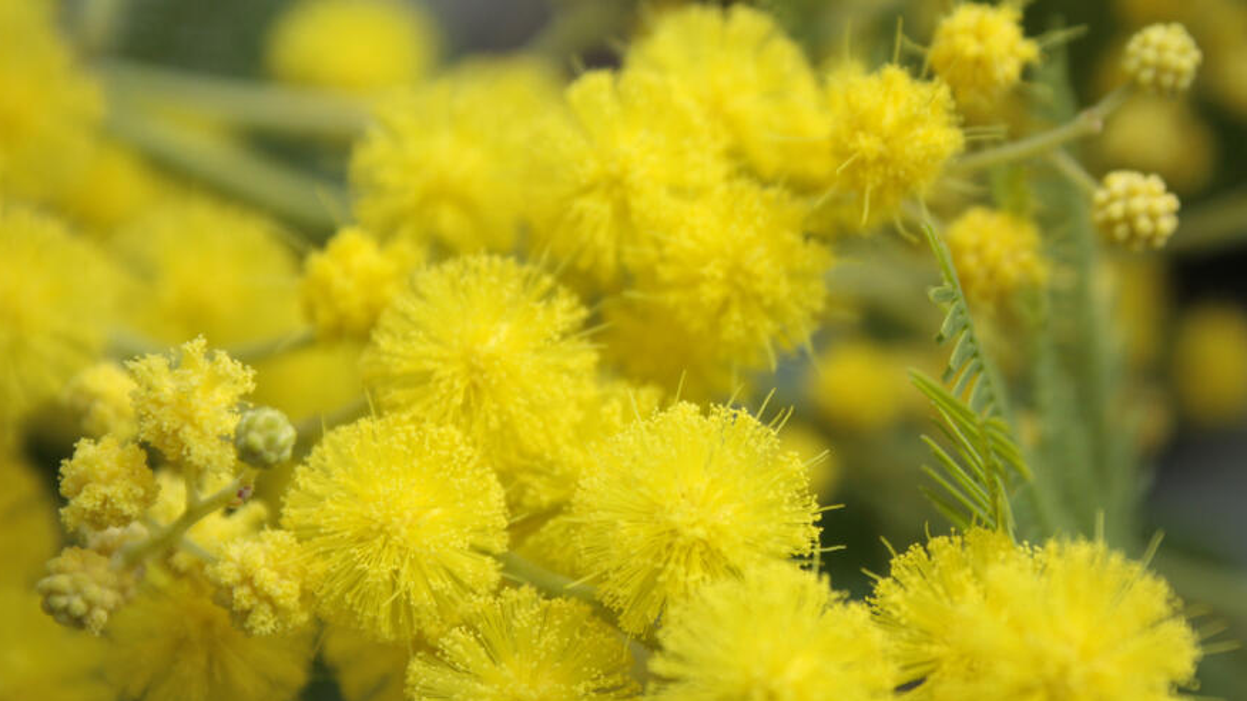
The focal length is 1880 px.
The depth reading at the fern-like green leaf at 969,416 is 9.1cm.
